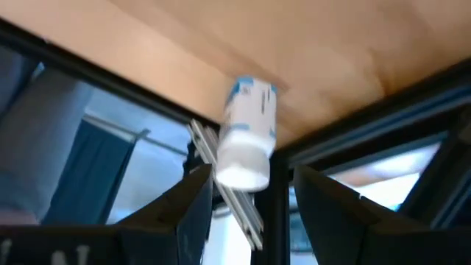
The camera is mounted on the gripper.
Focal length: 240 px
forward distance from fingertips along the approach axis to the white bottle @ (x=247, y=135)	0.06 metres.
